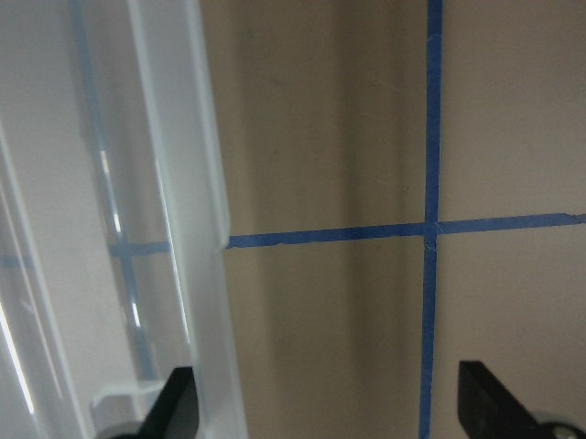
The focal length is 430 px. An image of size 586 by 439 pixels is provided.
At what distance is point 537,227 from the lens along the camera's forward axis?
0.325 meters

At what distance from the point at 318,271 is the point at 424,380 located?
139 mm

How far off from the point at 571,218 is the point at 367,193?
0.158 metres

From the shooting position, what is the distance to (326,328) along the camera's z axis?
34.9 cm

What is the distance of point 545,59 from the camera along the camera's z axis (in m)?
0.290

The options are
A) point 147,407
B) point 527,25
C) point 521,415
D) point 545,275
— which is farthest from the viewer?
point 147,407

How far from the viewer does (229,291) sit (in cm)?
33.7

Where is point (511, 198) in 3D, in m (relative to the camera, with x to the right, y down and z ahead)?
(0.162, -0.016, 0.318)

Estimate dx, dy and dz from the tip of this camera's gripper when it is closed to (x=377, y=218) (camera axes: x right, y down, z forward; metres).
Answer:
(0.051, -0.059, 0.161)

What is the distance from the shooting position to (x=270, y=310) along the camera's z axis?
343 mm

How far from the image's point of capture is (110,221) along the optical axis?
318 mm

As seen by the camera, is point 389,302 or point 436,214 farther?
point 389,302

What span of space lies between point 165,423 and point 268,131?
0.224m

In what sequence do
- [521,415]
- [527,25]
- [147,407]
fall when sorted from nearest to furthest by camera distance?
[521,415] → [527,25] → [147,407]

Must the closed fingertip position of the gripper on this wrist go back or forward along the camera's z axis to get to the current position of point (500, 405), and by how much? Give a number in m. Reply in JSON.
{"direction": "back", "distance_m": 0.044}

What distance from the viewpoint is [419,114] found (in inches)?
11.79

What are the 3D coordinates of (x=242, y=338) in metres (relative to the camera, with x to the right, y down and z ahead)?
(-0.043, 0.098, 0.350)

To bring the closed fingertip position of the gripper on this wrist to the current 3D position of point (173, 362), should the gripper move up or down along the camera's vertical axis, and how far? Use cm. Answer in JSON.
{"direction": "down", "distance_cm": 6.2}

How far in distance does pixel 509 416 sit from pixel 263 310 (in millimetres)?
247

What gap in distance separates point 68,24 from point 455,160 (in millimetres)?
281

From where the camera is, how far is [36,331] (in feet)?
1.129

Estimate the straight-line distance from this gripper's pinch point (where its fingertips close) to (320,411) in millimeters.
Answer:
240

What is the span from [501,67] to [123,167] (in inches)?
10.78

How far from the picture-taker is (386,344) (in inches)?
13.93

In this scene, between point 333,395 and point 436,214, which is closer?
point 436,214

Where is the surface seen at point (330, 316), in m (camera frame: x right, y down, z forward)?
(0.029, 0.079, 0.346)
